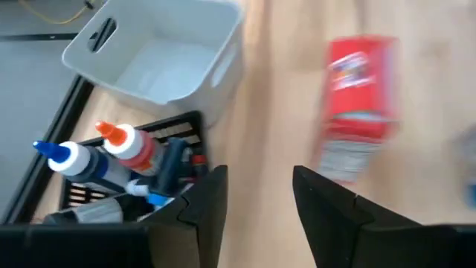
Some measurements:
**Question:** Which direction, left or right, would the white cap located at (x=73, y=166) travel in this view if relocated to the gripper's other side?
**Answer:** Right.

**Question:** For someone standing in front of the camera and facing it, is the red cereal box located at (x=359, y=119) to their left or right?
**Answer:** Left.

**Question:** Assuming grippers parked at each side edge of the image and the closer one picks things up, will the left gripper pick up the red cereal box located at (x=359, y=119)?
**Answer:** No.

